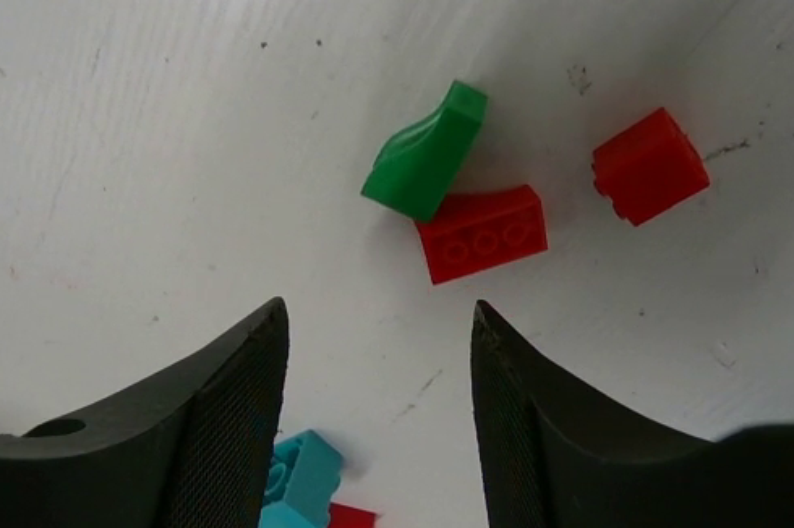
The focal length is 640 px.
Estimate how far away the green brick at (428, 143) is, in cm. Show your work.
Real span ≈ 3.5 cm
Edge pixels: (395, 210), (460, 81)
Span in pixels = √((460 − 395)² + (210 − 81)²) = 144 px
Distance = focal length × real span / span in pixels = 640 × 3.5 / 144 = 15.6 cm
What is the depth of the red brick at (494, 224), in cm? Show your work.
Real span ≈ 3.2 cm
Edge pixels: (423, 245), (543, 211)
Span in pixels = √((543 − 423)² + (245 − 211)²) = 125 px
Distance = focal length × real span / span in pixels = 640 × 3.2 / 125 = 16.4 cm
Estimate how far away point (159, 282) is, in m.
0.210
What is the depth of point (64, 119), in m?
0.180
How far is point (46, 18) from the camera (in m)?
0.164
